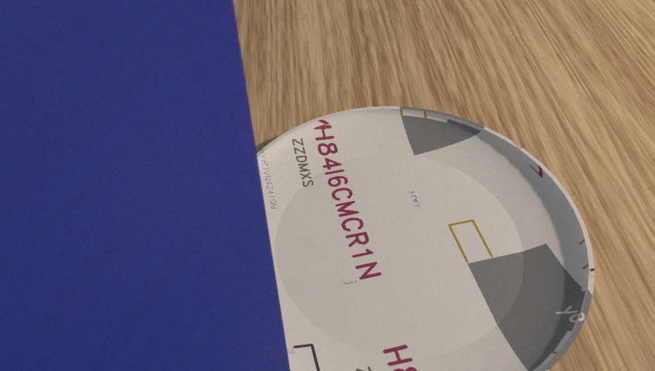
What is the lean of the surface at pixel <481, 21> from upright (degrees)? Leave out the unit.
90

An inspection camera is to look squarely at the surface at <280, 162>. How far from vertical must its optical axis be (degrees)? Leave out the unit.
22

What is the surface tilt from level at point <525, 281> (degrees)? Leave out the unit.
12

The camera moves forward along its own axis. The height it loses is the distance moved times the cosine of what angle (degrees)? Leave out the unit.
42

